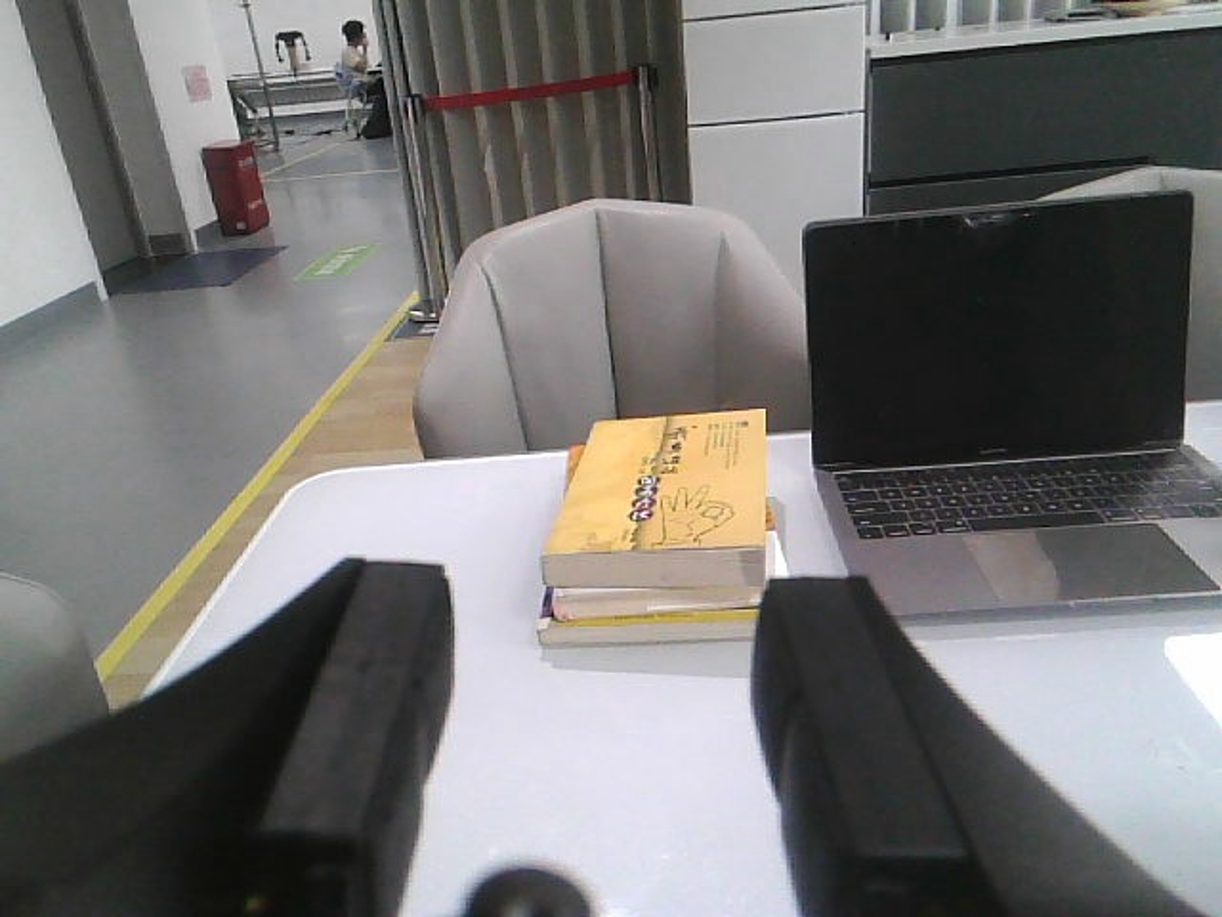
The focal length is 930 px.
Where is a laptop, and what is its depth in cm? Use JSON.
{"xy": [1007, 467], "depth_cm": 76.6}
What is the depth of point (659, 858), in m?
0.462
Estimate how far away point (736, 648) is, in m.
0.602
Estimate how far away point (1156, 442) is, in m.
0.778
